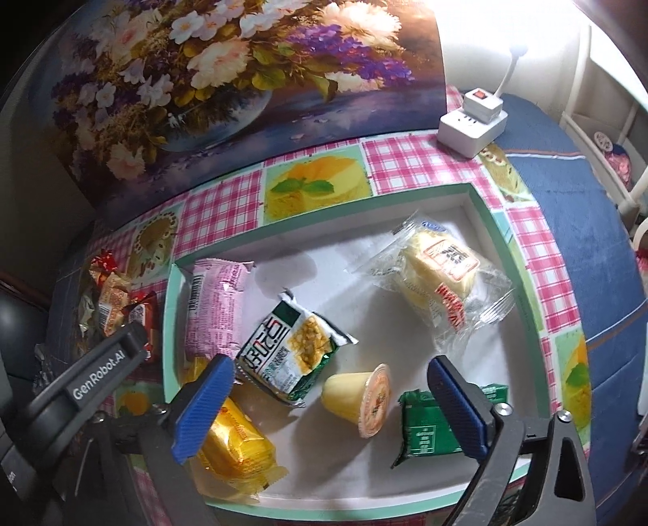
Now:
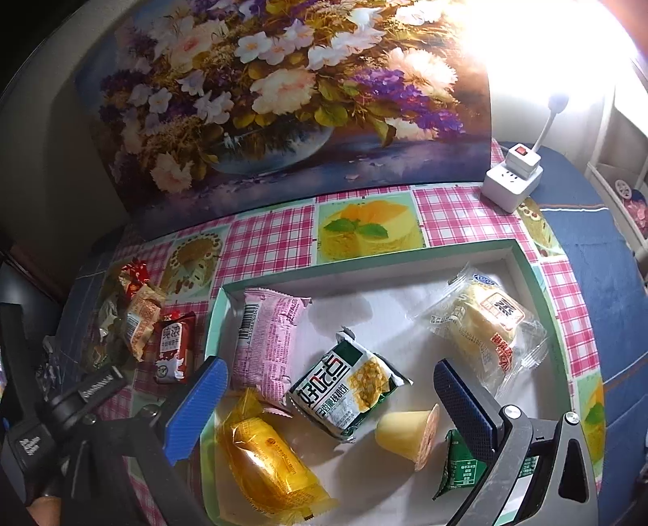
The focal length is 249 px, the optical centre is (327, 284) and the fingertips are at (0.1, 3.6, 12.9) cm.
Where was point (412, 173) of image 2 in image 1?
[359, 125]
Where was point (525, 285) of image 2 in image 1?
[487, 233]
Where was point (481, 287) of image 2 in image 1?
[428, 234]
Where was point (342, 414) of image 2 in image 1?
[285, 378]
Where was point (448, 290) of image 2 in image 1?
[393, 240]
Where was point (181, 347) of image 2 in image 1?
[146, 327]
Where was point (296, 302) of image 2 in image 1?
[238, 267]
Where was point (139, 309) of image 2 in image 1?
[108, 298]
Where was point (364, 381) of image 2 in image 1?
[304, 342]
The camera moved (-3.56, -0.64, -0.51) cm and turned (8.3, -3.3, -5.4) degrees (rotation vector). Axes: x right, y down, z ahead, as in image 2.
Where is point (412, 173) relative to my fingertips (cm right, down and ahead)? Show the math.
Same point in image 1: (359, 125)
Lens distortion: too large to triangulate
Estimated depth ~ 27.2 cm
Right of the camera ~ 10.3 cm
Down from the camera ~ -13.7 cm
From the fingertips = (right, down, depth) - fingertips = (10.3, -13.7, 27.2) - (0.1, 3.6, 12.9) = (10.2, -17.3, 14.3) cm
Would closing now pinch that exact spot? no
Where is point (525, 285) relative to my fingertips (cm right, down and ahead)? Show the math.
Same point in image 1: (487, 233)
Lens distortion: too large to triangulate
Estimated depth ~ 17.0 cm
Right of the camera ~ 17.6 cm
Down from the camera ~ 0.1 cm
From the fingertips = (right, down, depth) - fingertips = (17.6, 0.1, 17.0) - (0.1, 3.6, 12.9) = (17.5, -3.5, 4.1) cm
Would closing now pinch that exact spot? no
